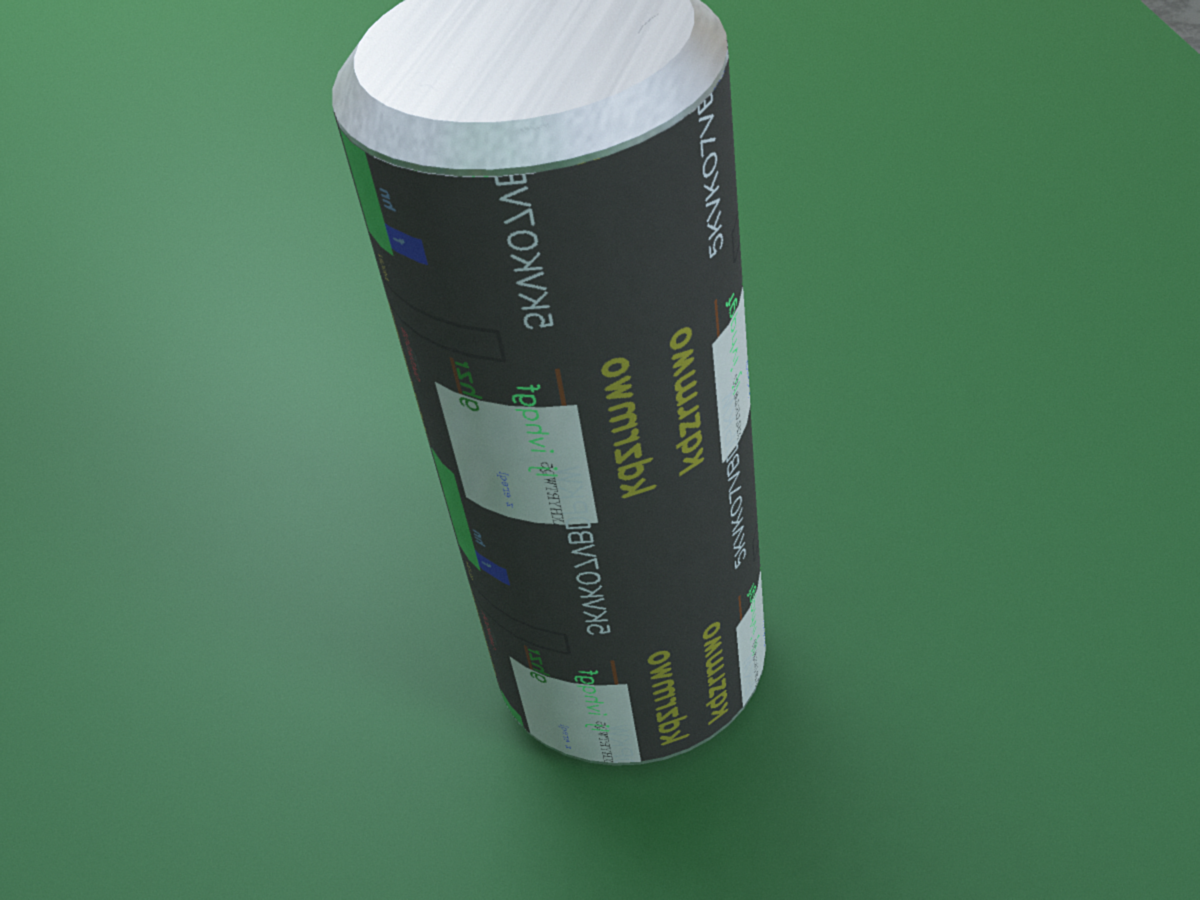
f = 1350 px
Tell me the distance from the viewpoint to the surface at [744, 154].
About 39.9 cm.
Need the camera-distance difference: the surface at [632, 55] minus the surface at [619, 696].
About -6.3 cm.
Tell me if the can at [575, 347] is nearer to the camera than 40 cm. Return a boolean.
True
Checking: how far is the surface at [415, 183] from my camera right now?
About 16.6 cm.
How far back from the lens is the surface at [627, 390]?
About 18.6 cm.
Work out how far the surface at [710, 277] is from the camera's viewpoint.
About 18.4 cm.
